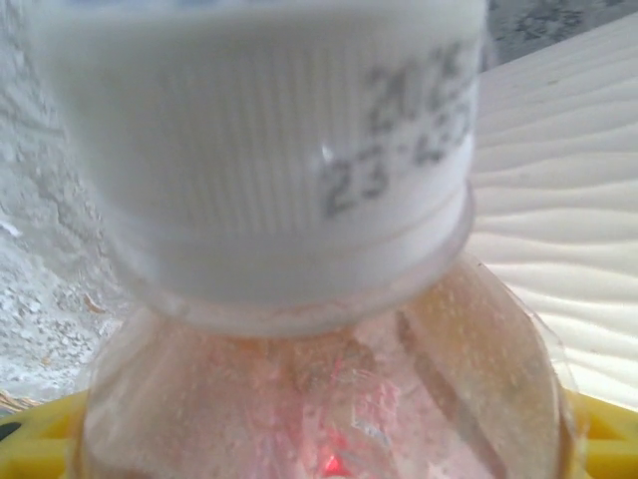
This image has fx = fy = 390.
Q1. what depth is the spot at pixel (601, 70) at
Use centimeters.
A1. 15.1 cm

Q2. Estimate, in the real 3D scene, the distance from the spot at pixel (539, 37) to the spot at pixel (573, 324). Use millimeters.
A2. 299 mm

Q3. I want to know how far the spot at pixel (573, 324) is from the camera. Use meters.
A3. 0.145 m

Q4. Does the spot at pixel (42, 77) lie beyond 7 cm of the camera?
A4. Yes

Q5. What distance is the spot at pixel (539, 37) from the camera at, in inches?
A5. 13.3 in

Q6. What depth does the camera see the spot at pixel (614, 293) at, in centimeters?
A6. 13.2 cm

